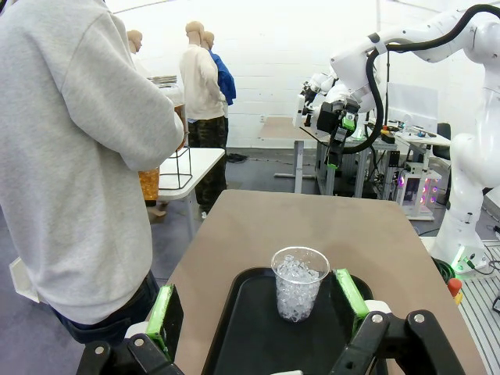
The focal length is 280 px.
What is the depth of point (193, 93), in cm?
207.0
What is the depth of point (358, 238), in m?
0.685
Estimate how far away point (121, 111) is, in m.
0.337
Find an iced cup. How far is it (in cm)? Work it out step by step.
Pixel: (298, 283)
Opposite edges: (275, 286), (323, 279)
Span in the image = √((323 − 275)² + (286 − 279)²) = 49 px
Real span ≈ 7.3 cm
Depth = focal length × real span / span in the image = 280 × 7.3 / 49 = 41.7 cm
